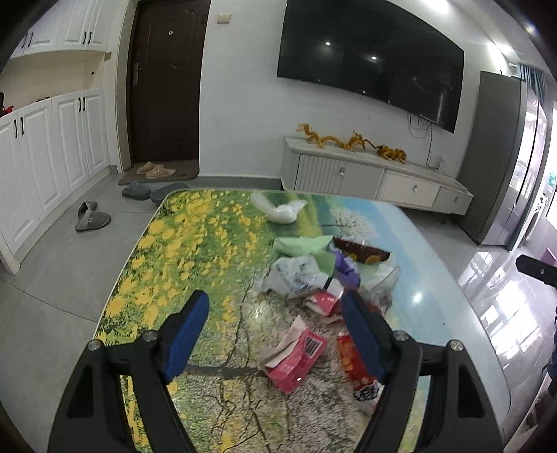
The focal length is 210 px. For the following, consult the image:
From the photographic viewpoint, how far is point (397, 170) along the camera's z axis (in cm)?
121.8

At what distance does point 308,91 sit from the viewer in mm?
1153

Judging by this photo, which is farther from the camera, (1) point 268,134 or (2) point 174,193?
(1) point 268,134

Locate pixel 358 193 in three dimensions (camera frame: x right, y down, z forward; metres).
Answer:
(0.537, -0.268, 1.310)

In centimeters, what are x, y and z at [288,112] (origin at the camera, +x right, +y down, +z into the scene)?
(8.5, -80.2, 124.1)

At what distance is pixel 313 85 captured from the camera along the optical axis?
1.12 m

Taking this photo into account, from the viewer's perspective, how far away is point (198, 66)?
1.40 meters

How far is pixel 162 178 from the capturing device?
154.0cm

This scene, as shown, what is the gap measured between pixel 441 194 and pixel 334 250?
5.518ft

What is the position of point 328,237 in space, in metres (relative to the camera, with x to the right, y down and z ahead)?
(0.076, 0.004, 0.302)

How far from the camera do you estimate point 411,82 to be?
1014 mm

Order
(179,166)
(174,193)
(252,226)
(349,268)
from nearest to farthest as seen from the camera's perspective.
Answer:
(349,268), (252,226), (174,193), (179,166)

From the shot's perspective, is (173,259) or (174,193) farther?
(174,193)

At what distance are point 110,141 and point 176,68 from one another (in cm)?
96.3

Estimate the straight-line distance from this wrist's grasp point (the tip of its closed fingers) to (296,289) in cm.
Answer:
10.0

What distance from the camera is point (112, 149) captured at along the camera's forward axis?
1.55m

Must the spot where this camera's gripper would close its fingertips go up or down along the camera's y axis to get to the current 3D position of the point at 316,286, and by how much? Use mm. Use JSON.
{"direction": "down", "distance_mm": 22}

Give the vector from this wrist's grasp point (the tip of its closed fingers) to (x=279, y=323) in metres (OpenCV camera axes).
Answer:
(0.005, 0.066, 0.098)

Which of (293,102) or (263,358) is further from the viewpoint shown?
(293,102)

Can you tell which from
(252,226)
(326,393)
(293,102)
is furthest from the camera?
(293,102)

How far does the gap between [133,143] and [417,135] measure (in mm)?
2729

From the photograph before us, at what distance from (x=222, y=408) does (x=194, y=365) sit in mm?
54

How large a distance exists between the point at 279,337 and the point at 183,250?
0.19 metres

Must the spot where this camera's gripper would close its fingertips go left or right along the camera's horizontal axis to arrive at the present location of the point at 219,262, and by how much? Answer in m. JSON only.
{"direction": "left", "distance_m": 0.080}

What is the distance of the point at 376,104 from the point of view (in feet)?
3.93

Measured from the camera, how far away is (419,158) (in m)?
1.45

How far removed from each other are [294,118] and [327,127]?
0.765ft
